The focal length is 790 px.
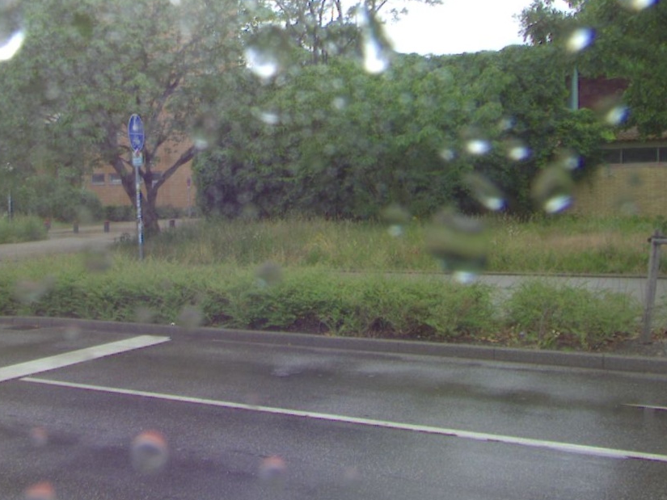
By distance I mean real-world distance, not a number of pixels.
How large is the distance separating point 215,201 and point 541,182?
1136cm

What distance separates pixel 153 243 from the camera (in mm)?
20083

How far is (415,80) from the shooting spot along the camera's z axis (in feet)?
78.6

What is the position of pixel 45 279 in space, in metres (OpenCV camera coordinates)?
(-4.32, 0.45, 11.44)

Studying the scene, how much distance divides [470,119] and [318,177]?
19.0 ft

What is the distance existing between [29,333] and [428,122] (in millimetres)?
12262

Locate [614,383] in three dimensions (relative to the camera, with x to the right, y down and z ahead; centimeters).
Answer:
(248, 116, 793)

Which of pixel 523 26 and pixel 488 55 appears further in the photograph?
pixel 488 55

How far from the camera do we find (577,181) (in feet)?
89.6

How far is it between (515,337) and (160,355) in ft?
14.6

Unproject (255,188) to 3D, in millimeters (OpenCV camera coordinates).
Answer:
(-2902, -2160, 29044)

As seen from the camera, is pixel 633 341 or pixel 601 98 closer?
pixel 633 341

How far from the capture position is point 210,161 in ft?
97.2

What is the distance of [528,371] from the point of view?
8481 mm

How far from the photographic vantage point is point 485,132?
861 inches

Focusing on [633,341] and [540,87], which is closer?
[633,341]

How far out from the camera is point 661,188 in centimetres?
2717

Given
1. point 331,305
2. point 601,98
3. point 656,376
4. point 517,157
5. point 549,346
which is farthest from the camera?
point 601,98

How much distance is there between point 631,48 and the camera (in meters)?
8.85

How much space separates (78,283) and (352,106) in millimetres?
13673

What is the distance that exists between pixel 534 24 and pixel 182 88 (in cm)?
1401

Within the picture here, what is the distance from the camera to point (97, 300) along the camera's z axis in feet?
35.6

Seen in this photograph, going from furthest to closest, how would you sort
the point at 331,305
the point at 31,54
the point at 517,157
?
the point at 517,157 → the point at 31,54 → the point at 331,305
